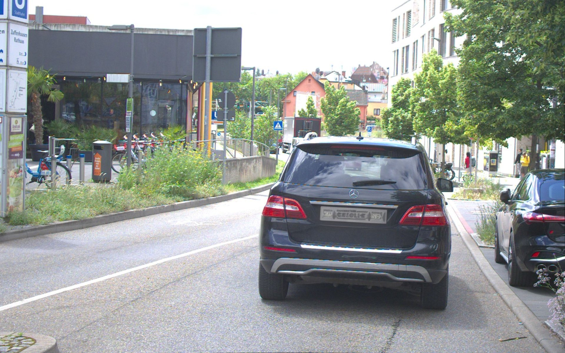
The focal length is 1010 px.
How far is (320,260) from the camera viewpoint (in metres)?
9.24

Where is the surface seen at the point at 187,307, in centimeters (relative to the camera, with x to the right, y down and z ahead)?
(-90, 130, 976)

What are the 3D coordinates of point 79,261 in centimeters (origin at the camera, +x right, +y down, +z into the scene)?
(-262, 115, 1314)

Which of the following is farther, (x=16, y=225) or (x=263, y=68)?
(x=263, y=68)

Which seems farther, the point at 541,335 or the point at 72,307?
the point at 72,307

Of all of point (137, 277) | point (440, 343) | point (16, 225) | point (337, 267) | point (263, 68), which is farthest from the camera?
point (263, 68)

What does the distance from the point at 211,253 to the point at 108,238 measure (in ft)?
8.11

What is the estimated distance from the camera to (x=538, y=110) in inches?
696

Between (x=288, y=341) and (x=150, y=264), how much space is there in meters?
5.12

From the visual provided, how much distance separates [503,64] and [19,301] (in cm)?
1253

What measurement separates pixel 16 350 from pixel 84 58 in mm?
28424

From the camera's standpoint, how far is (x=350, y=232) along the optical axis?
9.25 metres

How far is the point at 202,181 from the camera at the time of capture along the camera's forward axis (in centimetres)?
2547

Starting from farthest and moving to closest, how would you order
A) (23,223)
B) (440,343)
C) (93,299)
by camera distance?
(23,223), (93,299), (440,343)

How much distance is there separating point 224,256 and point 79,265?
2.27 m

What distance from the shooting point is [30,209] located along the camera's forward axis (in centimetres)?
1717

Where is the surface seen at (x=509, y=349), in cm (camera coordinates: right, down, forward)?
(189, 144, 831)

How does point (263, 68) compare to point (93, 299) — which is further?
point (263, 68)

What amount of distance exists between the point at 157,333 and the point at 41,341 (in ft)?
3.99

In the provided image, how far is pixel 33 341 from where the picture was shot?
7.45 meters

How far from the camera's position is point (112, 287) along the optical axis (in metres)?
11.0

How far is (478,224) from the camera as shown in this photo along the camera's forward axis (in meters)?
23.7

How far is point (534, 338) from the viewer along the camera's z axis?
880cm
